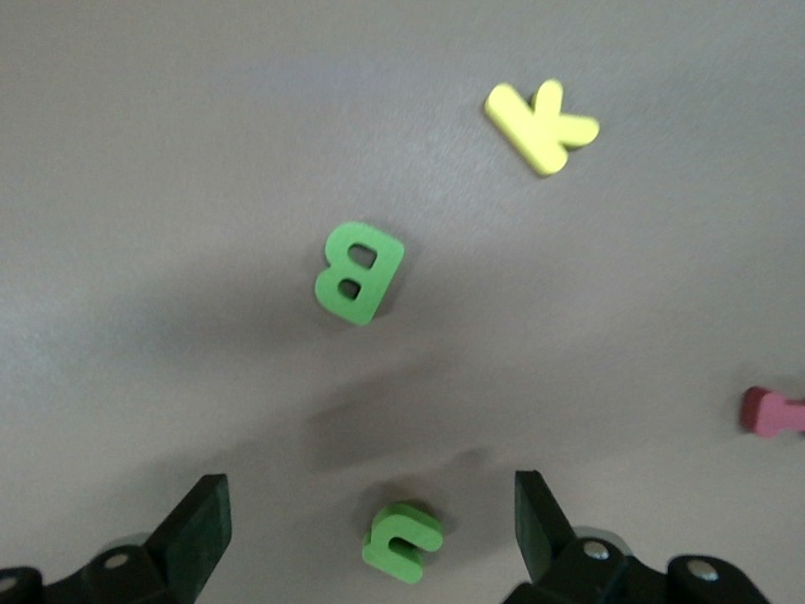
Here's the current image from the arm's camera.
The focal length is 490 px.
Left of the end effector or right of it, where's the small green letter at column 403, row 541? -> Right
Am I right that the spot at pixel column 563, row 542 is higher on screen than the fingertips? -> No
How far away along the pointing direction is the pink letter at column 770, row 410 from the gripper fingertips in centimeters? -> 0.7 centimeters
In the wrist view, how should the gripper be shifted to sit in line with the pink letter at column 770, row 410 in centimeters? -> 14.0 centimeters right / 2.1 centimeters up
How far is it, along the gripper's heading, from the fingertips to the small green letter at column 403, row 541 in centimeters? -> 1.3 centimeters
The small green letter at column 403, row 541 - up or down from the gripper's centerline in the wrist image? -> Down
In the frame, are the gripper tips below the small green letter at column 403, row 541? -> No
